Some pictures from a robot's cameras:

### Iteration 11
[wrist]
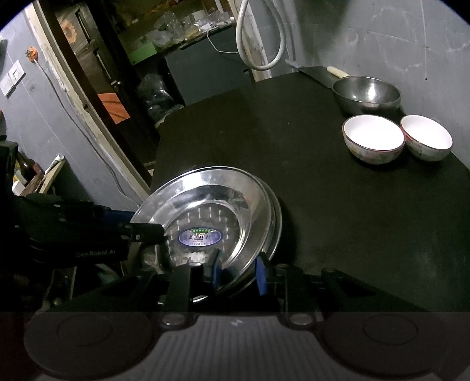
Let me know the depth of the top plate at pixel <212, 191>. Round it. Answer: Around 9 inches
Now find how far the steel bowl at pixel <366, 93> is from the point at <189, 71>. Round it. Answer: Around 39 inches
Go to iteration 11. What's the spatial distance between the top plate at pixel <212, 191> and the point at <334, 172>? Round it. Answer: Around 6 inches

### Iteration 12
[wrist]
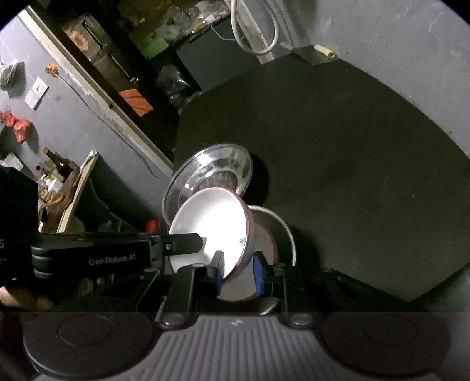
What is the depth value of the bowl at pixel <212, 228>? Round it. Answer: Around 7 inches

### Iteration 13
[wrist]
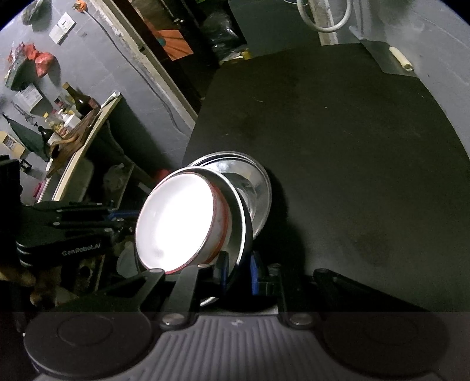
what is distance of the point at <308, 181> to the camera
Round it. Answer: Around 11 inches
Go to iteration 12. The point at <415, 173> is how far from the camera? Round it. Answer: Around 8 inches
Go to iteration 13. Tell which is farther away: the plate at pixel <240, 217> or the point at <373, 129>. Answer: The point at <373, 129>
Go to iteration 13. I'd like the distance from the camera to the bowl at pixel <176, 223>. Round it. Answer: Around 6 inches
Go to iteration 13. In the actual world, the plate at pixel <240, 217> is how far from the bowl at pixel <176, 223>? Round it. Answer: Around 2 inches
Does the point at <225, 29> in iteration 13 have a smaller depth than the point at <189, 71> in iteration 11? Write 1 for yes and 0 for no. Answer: 0
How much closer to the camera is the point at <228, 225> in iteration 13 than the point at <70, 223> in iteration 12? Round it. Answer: 26 inches
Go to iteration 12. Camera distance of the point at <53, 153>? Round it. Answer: Around 34 inches
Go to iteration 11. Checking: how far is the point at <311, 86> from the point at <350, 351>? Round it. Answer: Around 21 inches
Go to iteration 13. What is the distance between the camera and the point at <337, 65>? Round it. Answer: Around 14 inches
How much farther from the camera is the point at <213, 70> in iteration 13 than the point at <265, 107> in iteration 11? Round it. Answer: 41 inches
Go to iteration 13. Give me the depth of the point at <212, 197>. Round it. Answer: Around 6 inches
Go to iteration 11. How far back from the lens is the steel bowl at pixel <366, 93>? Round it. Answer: Around 12 inches
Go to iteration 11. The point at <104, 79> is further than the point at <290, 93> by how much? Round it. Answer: Around 29 inches
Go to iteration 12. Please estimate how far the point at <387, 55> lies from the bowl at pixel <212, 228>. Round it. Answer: Around 16 inches
